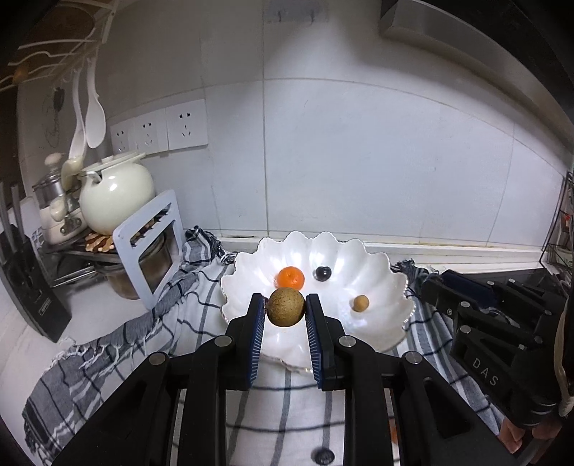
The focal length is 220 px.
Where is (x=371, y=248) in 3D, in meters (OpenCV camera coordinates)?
(0.183, 0.012, 0.439)

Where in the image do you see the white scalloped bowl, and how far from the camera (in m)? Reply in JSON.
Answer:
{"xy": [380, 265], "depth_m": 0.361}

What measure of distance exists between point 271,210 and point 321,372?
382mm

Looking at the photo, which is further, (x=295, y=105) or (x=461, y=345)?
(x=295, y=105)

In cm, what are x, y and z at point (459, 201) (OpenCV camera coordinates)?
(39.0, -9.3, 37.0)

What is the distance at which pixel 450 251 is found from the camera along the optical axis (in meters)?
0.422

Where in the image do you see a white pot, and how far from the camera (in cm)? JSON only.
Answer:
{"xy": [115, 195], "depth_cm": 27.2}

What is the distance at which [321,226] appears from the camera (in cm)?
43.8

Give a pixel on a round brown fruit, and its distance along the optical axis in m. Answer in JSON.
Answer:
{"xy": [286, 307], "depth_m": 0.110}

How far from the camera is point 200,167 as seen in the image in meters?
0.389

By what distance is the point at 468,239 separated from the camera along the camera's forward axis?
0.416m

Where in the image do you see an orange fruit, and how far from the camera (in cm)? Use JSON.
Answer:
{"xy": [291, 277], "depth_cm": 35.8}

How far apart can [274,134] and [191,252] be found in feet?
0.900

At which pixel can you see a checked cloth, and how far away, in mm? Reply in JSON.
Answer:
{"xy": [118, 351], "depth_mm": 242}

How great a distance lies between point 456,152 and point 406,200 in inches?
6.24

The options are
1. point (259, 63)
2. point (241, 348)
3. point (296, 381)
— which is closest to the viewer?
point (241, 348)

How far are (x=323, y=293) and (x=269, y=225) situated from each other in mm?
174

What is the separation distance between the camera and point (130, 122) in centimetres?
32.9

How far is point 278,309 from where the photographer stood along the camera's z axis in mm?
110

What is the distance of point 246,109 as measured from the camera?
12.83 inches

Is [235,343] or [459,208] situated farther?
[459,208]

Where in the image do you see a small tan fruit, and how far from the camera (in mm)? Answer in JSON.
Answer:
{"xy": [360, 303], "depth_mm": 326}

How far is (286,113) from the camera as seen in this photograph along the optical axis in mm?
327
